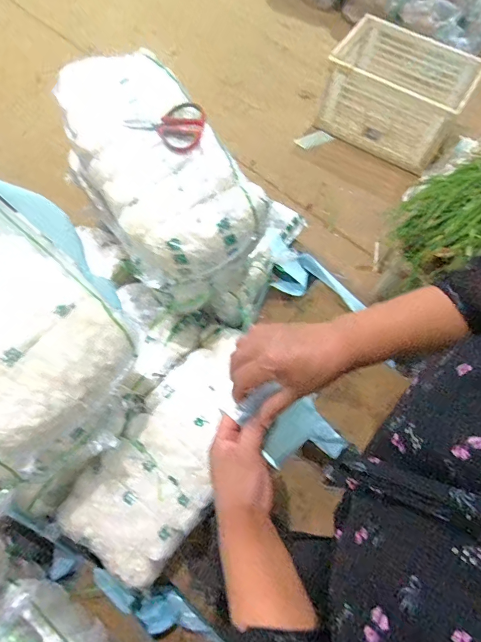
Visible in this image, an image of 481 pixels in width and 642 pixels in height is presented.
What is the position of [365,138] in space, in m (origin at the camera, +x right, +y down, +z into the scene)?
(0.573, -0.834, 1.745)

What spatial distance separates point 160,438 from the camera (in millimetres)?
910

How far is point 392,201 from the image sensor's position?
169.8 cm

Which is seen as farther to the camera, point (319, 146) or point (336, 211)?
point (319, 146)

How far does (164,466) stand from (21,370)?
1.341 ft

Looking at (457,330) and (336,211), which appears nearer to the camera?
(457,330)

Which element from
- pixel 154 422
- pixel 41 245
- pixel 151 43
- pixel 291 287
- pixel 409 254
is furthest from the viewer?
pixel 151 43

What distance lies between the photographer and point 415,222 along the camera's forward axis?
1.039m

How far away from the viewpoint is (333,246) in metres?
1.621

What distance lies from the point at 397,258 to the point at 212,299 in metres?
0.546

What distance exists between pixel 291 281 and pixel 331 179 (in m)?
0.770

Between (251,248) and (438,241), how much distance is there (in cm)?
52.3

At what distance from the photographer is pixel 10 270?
674 millimetres

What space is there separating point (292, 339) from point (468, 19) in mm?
2676

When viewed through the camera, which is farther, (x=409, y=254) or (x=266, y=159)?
(x=266, y=159)

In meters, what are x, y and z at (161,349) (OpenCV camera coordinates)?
(-0.207, 0.076, 1.004)

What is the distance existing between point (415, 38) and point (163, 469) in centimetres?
199.4

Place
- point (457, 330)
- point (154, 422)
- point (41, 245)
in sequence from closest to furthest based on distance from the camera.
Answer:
point (457, 330) → point (41, 245) → point (154, 422)

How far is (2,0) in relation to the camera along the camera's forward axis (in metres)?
2.006

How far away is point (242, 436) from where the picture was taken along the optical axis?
0.390 m

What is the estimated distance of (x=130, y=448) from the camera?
2.913ft

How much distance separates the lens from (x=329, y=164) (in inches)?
69.67

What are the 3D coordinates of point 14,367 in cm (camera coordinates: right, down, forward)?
(-36.8, 7.6, 62.2)
